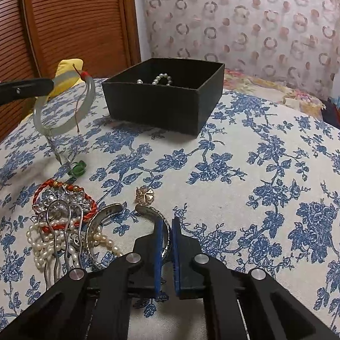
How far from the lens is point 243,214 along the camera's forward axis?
0.134 meters

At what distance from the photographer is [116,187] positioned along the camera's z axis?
161mm

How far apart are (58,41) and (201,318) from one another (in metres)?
1.097

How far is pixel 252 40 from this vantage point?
54.85 inches

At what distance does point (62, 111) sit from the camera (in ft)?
0.956

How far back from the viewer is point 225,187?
153mm

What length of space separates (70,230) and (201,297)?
0.114 meters

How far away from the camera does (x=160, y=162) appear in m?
0.179

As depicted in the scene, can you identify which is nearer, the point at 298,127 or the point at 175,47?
the point at 298,127

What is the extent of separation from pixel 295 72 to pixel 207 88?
2.009 m

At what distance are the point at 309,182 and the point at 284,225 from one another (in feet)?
0.220

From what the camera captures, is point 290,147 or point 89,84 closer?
point 89,84

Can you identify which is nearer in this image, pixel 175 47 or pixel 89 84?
pixel 89 84

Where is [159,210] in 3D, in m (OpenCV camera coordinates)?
(-0.008, 0.032, 0.142)

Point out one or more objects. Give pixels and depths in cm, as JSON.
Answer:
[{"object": "bench", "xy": [257, 170], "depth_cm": 16.4}]

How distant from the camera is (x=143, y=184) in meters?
0.161

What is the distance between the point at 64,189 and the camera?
152 millimetres

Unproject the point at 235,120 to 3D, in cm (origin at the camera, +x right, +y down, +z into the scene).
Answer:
(8.6, -6.5, 22.2)
